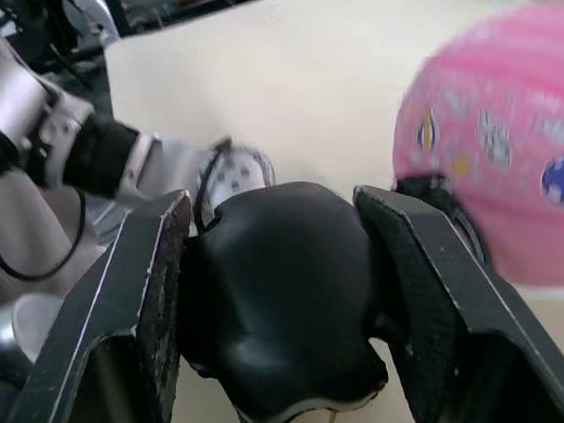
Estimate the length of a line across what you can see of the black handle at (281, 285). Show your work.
Real size: about 4.3 cm
Endpoints: (257, 189), (312, 408)
Size in pixels = sqrt((312 - 257)^2 + (408 - 189)^2) = 226 px
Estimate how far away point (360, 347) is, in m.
0.069
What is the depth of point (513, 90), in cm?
21.9
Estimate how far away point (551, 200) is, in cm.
21.0
